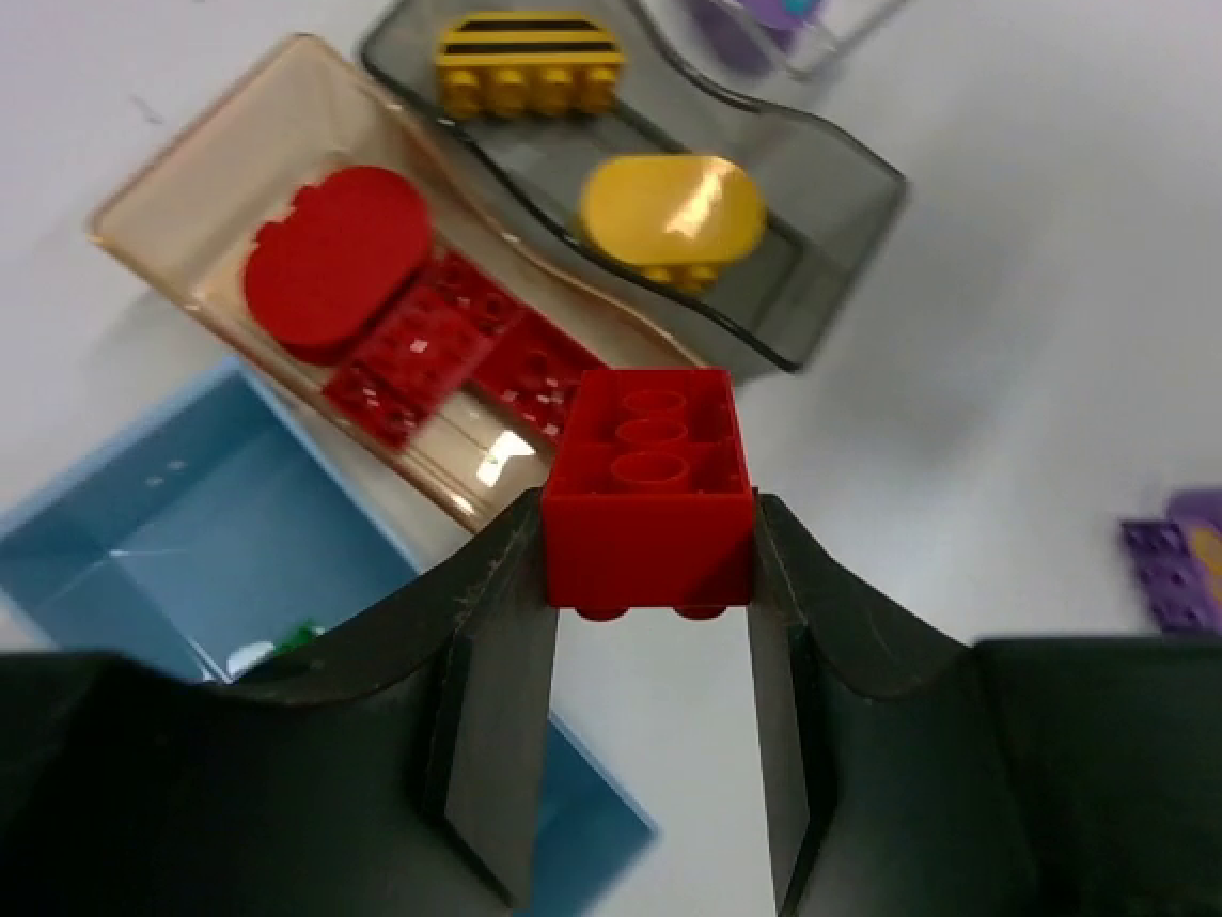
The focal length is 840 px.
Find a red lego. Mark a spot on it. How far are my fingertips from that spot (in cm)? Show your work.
Where the fingertips would meet: pixel (653, 509), depth ≈ 14.9 cm
Red lego: pixel (648, 501), depth ≈ 12.6 cm
Forward = object depth − fingertip depth = 12.6 − 14.9 = -2.3 cm
Right of the fingertips ≈ 0.0 cm
Down from the fingertips ≈ -0.4 cm
Distance = √(forward² + right² + down²) = √((-2.3)² + 0.0² + (-0.4)²) = 2.3 cm
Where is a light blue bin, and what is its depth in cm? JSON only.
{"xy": [206, 533], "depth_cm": 25.9}
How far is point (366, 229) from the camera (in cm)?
25.5
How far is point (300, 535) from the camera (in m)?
0.266
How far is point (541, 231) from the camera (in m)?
0.268
